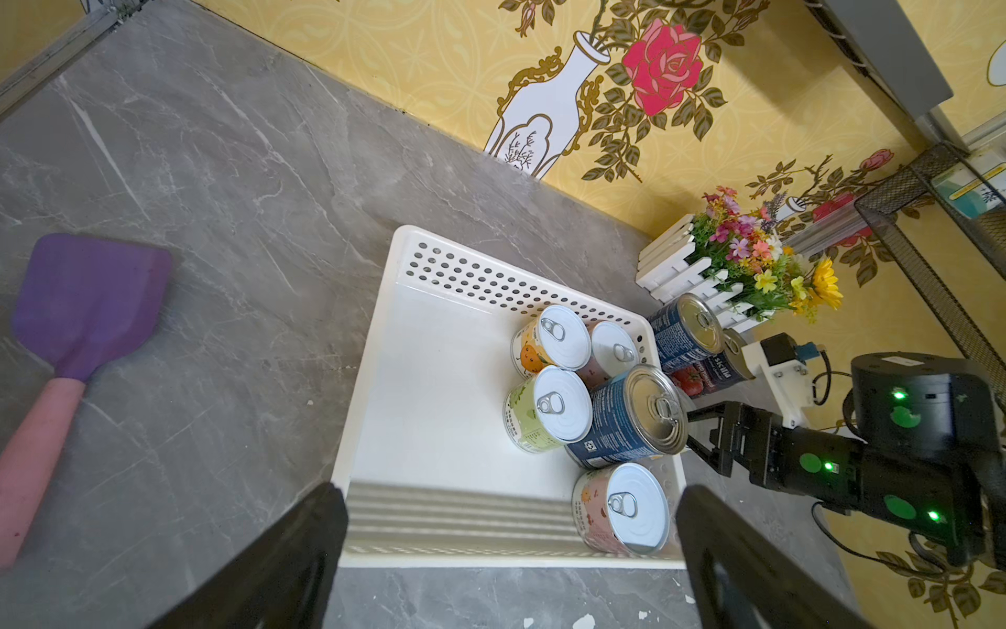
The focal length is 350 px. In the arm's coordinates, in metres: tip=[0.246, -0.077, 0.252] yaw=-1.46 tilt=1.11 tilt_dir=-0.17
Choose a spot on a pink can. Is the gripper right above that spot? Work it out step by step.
Pink can: pixel (620, 501)
Spot straight below the gripper: (352, 532)
Error right in the image ≈ 0.229 m
Error up in the image ≈ 0.024 m
Image right, in the arm's axes = (cos(yaw), sin(yaw)) = (cos(-1.46), sin(-1.46)) = (0.111, -0.994)
Image up, in the arm's axes = (-sin(yaw), cos(yaw)) = (0.994, 0.111)
Move = error right · image right + error up · image up = 0.229 · (0.111, -0.994) + 0.024 · (0.994, 0.111) = (0.049, -0.225) m
New position = tip + move = (0.246, -0.077) + (0.049, -0.225) = (0.295, -0.302) m
Distance to move = √(0.049² + (-0.225)²) = 0.230 m
Lined up (within 0.02 m)? 0.230 ≥ 0.02, so no
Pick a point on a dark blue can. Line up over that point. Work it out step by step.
Dark blue can: pixel (686, 326)
Spot straight below the gripper: (352, 532)
Error right in the image ≈ 0.349 m
Error up in the image ≈ 0.215 m
Image right, in the arm's axes = (cos(yaw), sin(yaw)) = (cos(-1.46), sin(-1.46)) = (0.111, -0.994)
Image up, in the arm's axes = (-sin(yaw), cos(yaw)) = (0.994, 0.111)
Move = error right · image right + error up · image up = 0.349 · (0.111, -0.994) + 0.215 · (0.994, 0.111) = (0.252, -0.323) m
New position = tip + move = (0.246, -0.077) + (0.252, -0.323) = (0.498, -0.400) m
Distance to move = √(0.252² + (-0.323)²) = 0.410 m
Lined up already (within 0.02 m)? 0.410 ≥ 0.02, so no
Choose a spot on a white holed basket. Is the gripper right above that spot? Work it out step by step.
White holed basket: pixel (452, 499)
Spot straight below the gripper: (352, 532)
Error right in the image ≈ 0.083 m
Error up in the image ≈ 0.026 m
Image right, in the arm's axes = (cos(yaw), sin(yaw)) = (cos(-1.46), sin(-1.46)) = (0.111, -0.994)
Image up, in the arm's axes = (-sin(yaw), cos(yaw)) = (0.994, 0.111)
Move = error right · image right + error up · image up = 0.083 · (0.111, -0.994) + 0.026 · (0.994, 0.111) = (0.035, -0.080) m
New position = tip + move = (0.246, -0.077) + (0.035, -0.080) = (0.281, -0.157) m
Distance to move = √(0.035² + (-0.080)²) = 0.087 m
Lined up (within 0.02 m)? 0.087 ≥ 0.02, so no
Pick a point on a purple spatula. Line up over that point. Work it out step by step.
Purple spatula: pixel (92, 289)
Spot straight below the gripper: (352, 532)
Error right in the image ≈ -0.217 m
Error up in the image ≈ 0.143 m
Image right, in the arm's axes = (cos(yaw), sin(yaw)) = (cos(-1.46), sin(-1.46)) = (0.111, -0.994)
Image up, in the arm's axes = (-sin(yaw), cos(yaw)) = (0.994, 0.111)
Move = error right · image right + error up · image up = -0.217 · (0.111, -0.994) + 0.143 · (0.994, 0.111) = (0.118, 0.232) m
New position = tip + move = (0.246, -0.077) + (0.118, 0.232) = (0.364, 0.155) m
Distance to move = √(0.118² + 0.232²) = 0.260 m
Lined up already (within 0.02 m)? 0.260 ≥ 0.02, so no
